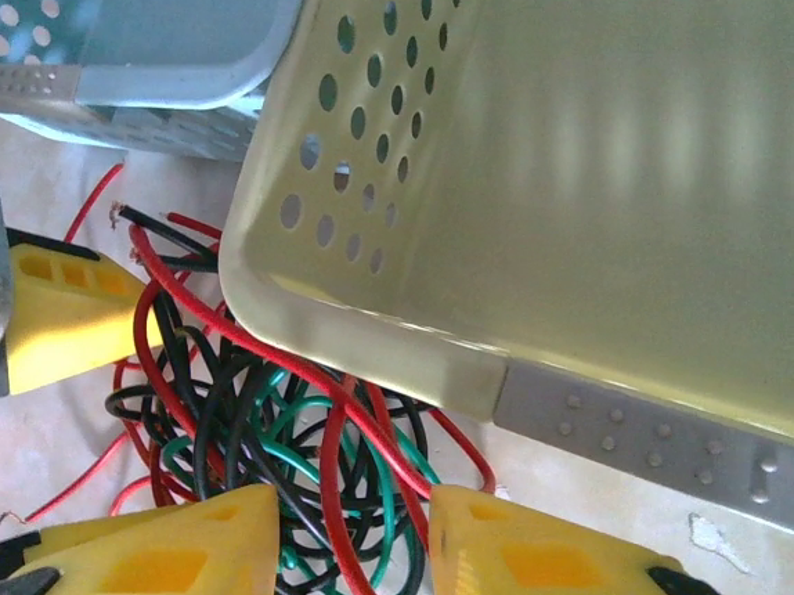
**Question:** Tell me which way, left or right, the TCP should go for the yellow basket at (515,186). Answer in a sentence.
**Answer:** To grasp the yellow basket at (515,186), the jaws have to slide right.

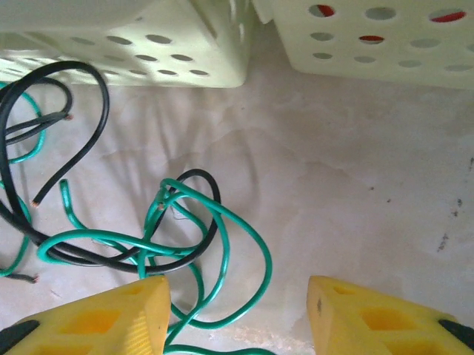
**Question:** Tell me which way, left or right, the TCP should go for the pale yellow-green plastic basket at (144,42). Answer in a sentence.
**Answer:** To grasp the pale yellow-green plastic basket at (144,42), the jaws have to slide left.

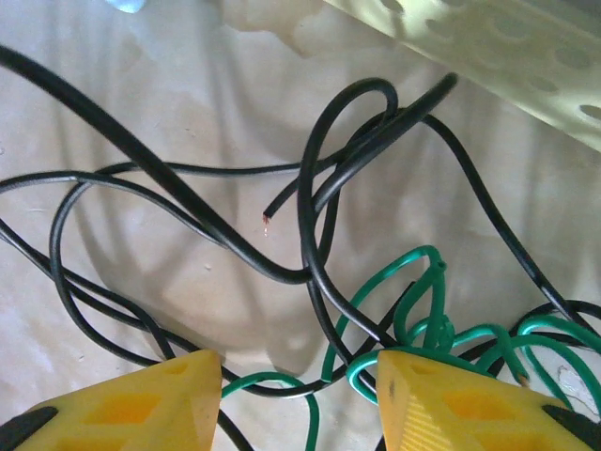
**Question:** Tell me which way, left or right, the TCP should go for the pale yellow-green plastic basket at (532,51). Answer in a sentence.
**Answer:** To grasp the pale yellow-green plastic basket at (532,51), the jaws have to slide right.

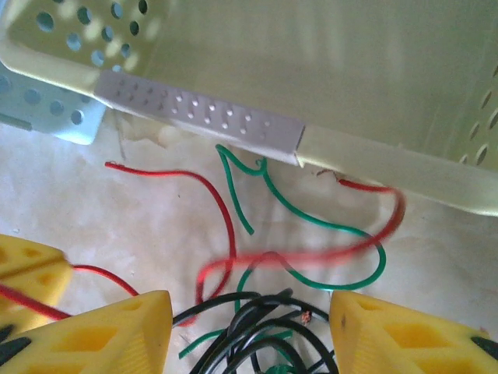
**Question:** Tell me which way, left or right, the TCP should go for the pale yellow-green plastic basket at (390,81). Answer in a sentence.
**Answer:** To grasp the pale yellow-green plastic basket at (390,81), the jaws have to slide right.

